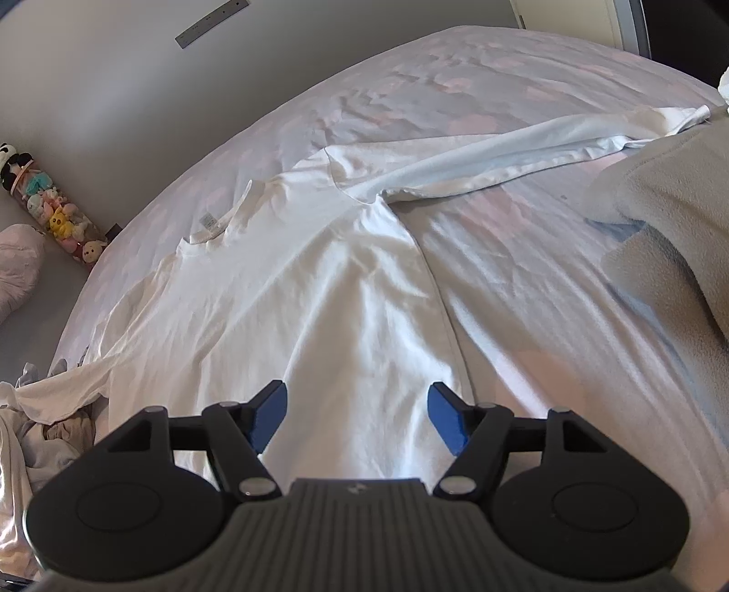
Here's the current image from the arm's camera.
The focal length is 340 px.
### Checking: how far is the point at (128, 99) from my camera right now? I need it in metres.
About 1.163 m

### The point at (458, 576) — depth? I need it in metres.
About 0.034 m

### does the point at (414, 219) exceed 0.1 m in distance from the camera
Yes

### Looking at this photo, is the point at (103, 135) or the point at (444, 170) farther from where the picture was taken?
The point at (103, 135)

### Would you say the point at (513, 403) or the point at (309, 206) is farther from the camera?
The point at (309, 206)

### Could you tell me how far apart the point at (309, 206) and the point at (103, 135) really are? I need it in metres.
About 1.691 m

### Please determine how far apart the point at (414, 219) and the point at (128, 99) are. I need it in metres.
About 1.759 m

